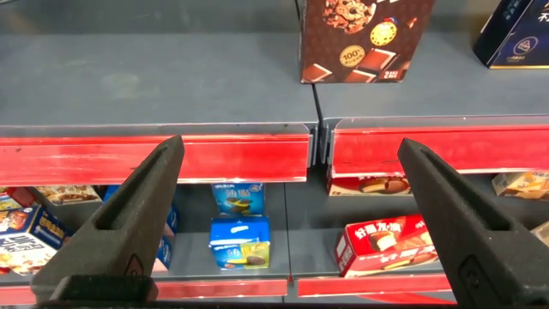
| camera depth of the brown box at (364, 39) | 21 centimetres. |
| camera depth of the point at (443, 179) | 10 centimetres. |
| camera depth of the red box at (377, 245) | 48 centimetres. |
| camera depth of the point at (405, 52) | 22 centimetres. |
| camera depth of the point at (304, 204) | 63 centimetres. |
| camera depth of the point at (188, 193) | 63 centimetres. |
